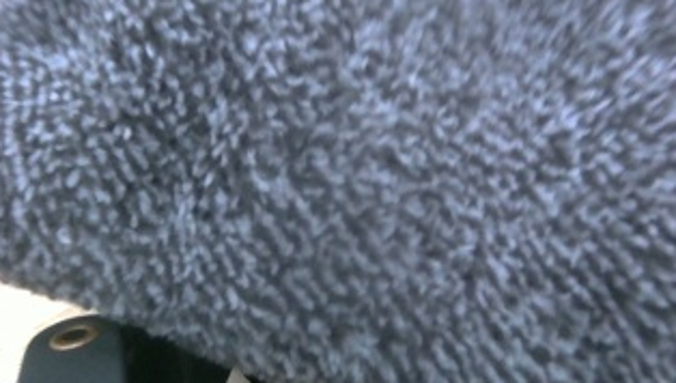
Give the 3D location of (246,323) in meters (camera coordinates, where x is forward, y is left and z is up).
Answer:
(0.057, 0.011, -0.016)

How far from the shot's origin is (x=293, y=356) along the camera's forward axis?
0.056 metres

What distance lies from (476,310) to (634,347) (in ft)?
0.058

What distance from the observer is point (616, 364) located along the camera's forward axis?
0.165 ft

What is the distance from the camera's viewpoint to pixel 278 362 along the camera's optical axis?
0.185 feet

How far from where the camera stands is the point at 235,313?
57mm

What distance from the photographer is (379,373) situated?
0.055m

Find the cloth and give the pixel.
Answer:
[356, 183]

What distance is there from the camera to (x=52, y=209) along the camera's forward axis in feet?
0.191

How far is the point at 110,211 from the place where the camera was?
0.059 metres

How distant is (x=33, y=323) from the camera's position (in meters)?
0.107

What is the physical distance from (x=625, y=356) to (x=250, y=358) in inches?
1.71

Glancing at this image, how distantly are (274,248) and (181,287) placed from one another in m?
0.012

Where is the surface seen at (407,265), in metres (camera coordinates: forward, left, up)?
(0.057, -0.009, -0.009)
